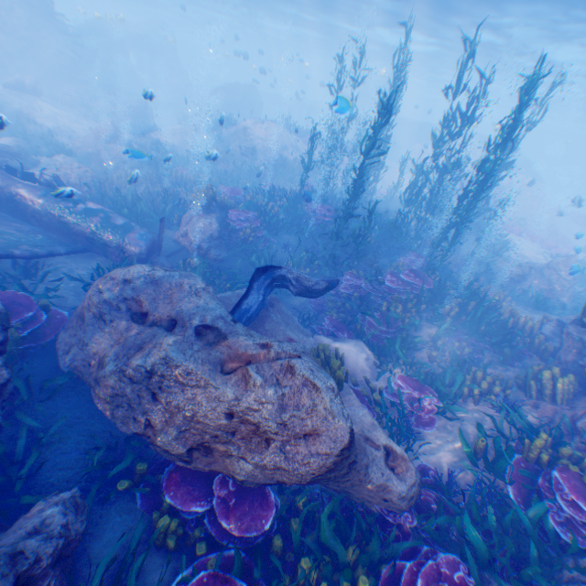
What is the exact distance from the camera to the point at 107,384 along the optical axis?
15.6ft

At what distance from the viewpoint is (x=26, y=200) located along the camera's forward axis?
8898 mm

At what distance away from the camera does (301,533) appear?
15.4 feet

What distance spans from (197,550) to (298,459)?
6.43ft

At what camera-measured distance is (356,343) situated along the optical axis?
27.0 feet

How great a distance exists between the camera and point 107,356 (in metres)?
5.00

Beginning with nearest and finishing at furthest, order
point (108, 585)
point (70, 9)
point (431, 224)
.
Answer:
point (108, 585), point (431, 224), point (70, 9)

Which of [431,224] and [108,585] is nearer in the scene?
[108,585]

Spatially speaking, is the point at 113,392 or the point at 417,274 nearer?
the point at 113,392

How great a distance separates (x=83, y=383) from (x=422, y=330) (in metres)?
8.96

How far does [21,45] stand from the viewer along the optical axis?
21.8 meters

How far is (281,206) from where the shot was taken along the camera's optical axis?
46.0 feet

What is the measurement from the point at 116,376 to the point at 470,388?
7.61m

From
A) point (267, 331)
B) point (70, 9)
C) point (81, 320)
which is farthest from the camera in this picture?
point (70, 9)

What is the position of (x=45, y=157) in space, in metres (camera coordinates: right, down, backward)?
(-12.28, -6.69, -14.52)

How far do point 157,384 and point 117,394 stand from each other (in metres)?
0.77

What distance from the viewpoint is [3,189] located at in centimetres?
890

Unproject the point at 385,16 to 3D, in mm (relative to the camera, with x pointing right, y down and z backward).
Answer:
(7685, -23131, -24469)

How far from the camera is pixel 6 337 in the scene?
4520 millimetres

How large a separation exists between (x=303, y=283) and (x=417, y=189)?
8955mm

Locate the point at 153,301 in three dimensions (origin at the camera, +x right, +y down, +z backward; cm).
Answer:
(-265, 16, -555)

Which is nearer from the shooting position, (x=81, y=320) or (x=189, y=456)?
(x=189, y=456)

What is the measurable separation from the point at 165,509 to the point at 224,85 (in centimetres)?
3820
